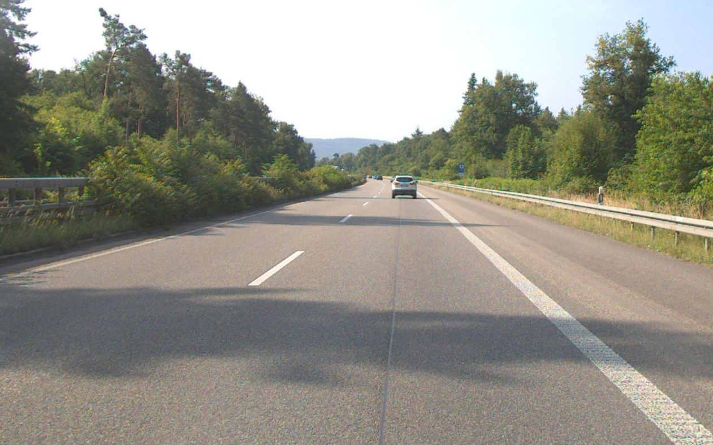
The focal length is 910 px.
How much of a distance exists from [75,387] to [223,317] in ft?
10.7

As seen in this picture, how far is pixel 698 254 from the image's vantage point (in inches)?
670

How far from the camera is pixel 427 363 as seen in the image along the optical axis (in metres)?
7.41

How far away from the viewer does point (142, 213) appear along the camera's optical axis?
23.8m

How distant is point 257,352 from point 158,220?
1763cm

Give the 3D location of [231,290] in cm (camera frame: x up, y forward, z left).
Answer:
(-83, 1206, 161)

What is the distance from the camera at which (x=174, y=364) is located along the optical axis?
752cm

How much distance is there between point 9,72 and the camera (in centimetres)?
7532

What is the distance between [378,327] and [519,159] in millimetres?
66879

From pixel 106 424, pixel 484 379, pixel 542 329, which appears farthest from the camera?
pixel 542 329

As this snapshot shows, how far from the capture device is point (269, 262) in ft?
52.7

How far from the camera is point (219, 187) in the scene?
34616mm

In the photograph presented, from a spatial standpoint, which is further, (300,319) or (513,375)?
(300,319)

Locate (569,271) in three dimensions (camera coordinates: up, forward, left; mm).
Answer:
(-770, 14669, -3460)

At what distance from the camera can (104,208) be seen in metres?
23.0

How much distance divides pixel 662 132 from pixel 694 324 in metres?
20.1

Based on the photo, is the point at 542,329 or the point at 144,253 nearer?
the point at 542,329

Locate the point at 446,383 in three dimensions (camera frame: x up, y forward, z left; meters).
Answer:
(-1.14, 6.82, -0.67)

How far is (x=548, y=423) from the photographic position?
223 inches

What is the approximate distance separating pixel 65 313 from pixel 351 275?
193 inches

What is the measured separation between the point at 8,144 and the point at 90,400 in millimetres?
72963

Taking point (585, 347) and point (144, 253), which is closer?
point (585, 347)

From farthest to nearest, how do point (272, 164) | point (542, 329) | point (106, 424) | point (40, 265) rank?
1. point (272, 164)
2. point (40, 265)
3. point (542, 329)
4. point (106, 424)
